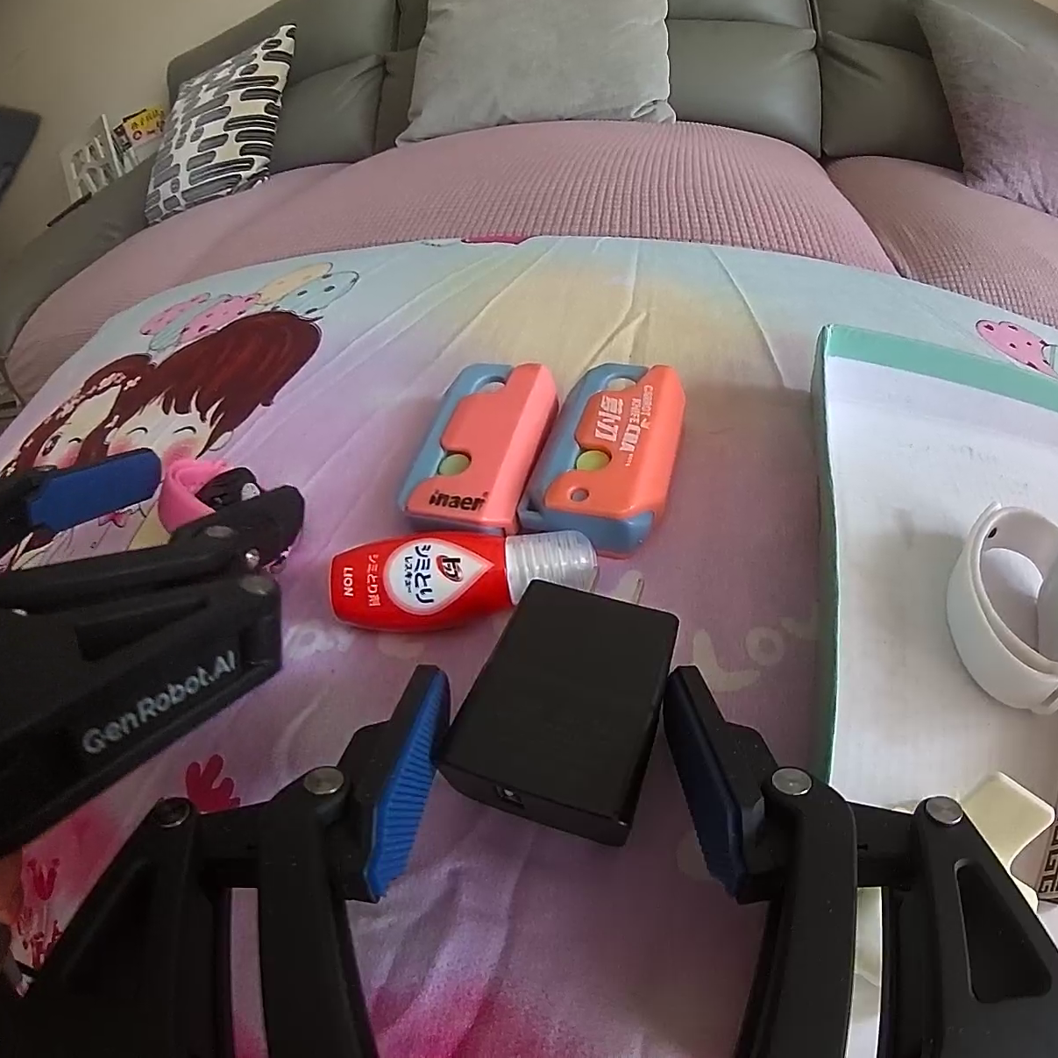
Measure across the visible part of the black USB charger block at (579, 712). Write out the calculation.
Real size ≈ 3.8 cm
Edge pixels: (473, 685), (654, 732)
Apparent size = sqrt((654 - 473)^2 + (732 - 685)^2) = 187 px
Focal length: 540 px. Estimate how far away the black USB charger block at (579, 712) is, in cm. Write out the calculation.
Distance from the camera = focal length * real size / apparent size = 540 * 3.8 / 187 = 11.0 cm
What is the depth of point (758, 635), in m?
0.136
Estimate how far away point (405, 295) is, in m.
0.270
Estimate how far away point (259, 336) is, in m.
0.268
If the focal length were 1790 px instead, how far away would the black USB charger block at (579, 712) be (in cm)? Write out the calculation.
Distance from the camera = focal length * real size / apparent size = 1790 * 3.8 / 187 = 36.4 cm
